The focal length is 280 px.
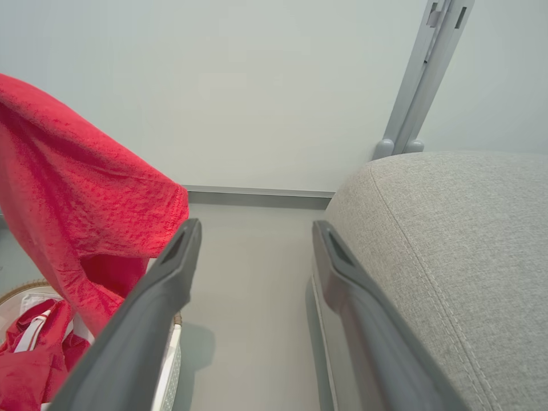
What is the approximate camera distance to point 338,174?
2.371ft

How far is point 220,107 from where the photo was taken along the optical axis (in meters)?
0.603

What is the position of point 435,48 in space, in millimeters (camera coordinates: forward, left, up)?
(555, -309, 301)

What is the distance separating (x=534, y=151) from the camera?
0.692 meters

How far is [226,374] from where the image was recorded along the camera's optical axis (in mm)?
465

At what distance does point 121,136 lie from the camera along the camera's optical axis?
63.5 cm

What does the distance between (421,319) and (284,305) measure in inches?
14.52

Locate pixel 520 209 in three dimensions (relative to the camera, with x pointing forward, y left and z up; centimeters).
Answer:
(28.7, -23.8, -0.4)

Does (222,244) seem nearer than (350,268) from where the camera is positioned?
No

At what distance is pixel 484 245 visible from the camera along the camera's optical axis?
0.257 m

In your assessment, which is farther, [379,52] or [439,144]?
[439,144]

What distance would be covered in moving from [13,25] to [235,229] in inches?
24.93

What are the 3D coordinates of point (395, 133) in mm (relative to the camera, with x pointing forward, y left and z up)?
(660, -275, 163)

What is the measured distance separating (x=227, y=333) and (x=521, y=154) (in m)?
0.538

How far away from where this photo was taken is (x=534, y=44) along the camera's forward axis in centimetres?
54.7

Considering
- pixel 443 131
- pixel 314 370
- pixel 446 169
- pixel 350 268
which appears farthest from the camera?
pixel 443 131

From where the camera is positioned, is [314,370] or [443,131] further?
[443,131]

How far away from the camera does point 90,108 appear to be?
0.588 m

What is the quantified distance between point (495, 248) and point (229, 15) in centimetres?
52.7

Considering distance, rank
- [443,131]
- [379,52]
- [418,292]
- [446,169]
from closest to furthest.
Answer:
[418,292] → [446,169] → [379,52] → [443,131]

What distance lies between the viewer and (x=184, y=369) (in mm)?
462

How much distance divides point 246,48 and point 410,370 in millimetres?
587

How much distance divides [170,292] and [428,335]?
225mm
